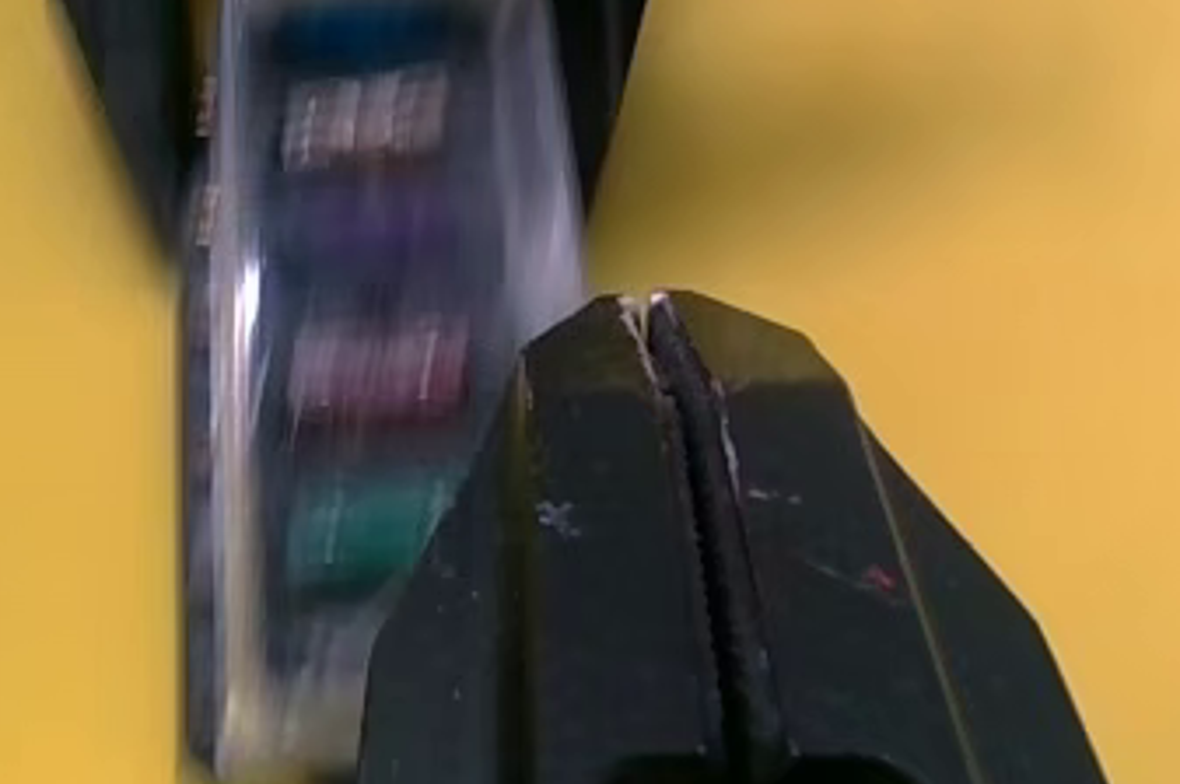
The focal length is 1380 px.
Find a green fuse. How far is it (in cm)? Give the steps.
Location: (358, 526)
Edge pixels: (371, 474), (371, 586)
Span in the image = 586 − 474 = 112 px
Real span ≈ 1.2 cm
Distance from the camera = focal length × real span / span in the image = 1380 × 1.2 / 112 = 14.8 cm
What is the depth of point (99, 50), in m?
0.180
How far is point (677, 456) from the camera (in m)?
0.071
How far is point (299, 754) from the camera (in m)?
0.145
